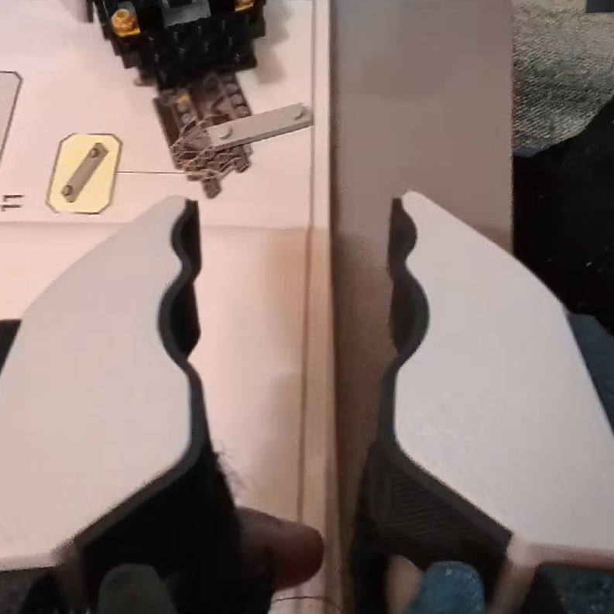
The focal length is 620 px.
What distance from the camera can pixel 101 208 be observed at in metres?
0.19

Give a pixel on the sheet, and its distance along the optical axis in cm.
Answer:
(30, 143), 19.6 cm

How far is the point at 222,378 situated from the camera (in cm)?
17.3

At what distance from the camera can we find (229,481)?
16.5 centimetres

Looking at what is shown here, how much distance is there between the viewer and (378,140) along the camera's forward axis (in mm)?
202

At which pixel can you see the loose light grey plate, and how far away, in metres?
(268,123), 0.198 metres

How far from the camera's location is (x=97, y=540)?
0.07 m

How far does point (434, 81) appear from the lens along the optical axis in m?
0.21

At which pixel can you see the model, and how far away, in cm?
[183,31], 19.3 cm
